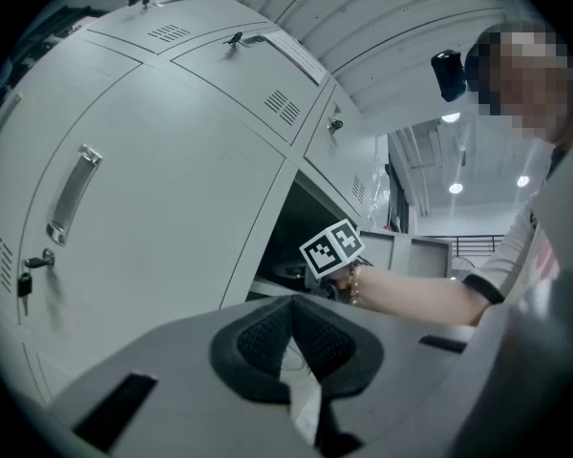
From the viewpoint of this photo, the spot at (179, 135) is 5.2 inches away.
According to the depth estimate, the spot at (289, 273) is 11.6 inches from the camera.
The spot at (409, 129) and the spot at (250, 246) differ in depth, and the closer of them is the spot at (250, 246).
